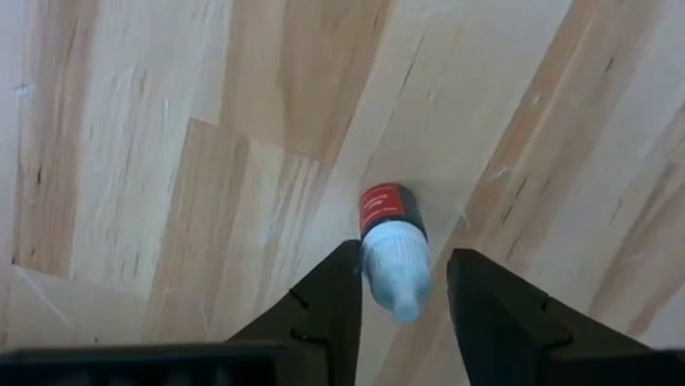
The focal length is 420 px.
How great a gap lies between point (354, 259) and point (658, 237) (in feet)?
0.370

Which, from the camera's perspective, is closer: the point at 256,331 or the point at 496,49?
the point at 256,331

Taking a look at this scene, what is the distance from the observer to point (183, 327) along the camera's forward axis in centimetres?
15.2

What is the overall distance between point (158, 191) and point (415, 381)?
11.8cm

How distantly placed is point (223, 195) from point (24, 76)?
0.197 ft

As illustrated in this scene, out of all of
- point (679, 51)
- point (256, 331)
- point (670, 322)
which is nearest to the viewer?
point (256, 331)

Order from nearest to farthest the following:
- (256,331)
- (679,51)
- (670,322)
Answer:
(256,331), (679,51), (670,322)

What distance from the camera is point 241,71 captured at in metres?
0.114

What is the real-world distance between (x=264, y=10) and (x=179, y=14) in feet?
0.071

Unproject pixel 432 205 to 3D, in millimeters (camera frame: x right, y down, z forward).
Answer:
(29, 4, 130)

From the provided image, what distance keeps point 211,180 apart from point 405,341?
9.0 cm

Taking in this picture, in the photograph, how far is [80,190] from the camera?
13.0 centimetres

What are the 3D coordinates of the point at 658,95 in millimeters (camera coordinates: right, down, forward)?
(92, -28, 113)

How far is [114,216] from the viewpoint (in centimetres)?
13.4

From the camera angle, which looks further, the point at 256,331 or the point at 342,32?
the point at 342,32

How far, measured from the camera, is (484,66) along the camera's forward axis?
11.2 cm

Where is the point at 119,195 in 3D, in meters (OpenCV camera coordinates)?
(-0.068, 0.001, 0.131)

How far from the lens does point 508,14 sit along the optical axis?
0.348ft

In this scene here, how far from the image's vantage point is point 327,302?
72 mm

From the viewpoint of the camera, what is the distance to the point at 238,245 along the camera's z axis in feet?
0.451

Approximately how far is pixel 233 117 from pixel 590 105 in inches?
4.07

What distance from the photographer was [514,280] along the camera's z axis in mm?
81

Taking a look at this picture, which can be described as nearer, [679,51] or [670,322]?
[679,51]
